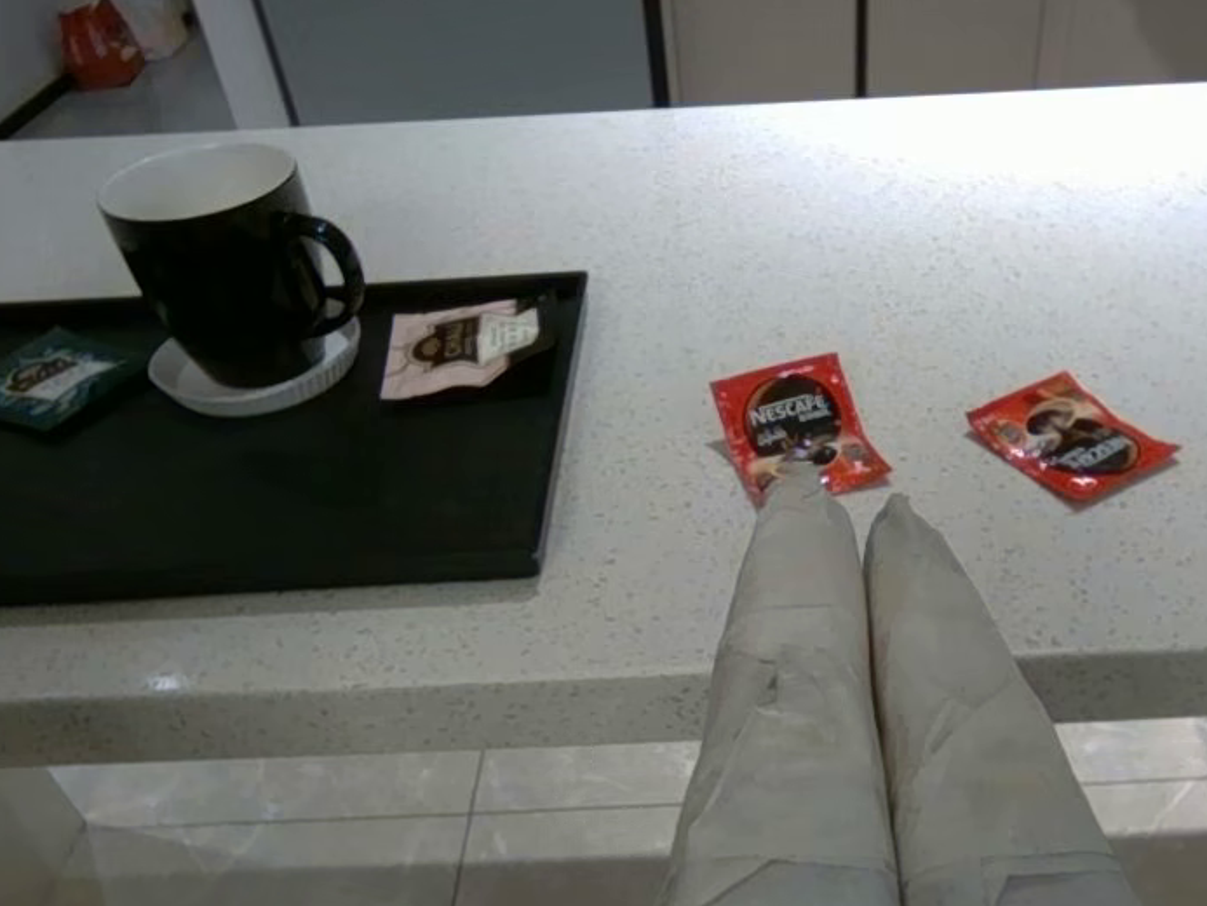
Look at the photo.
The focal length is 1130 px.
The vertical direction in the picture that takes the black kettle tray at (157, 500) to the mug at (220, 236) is up.
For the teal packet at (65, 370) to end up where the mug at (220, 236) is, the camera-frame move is 12 centimetres to the right, 4 centimetres up and 8 centimetres back.
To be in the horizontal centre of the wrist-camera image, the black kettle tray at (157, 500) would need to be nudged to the right.
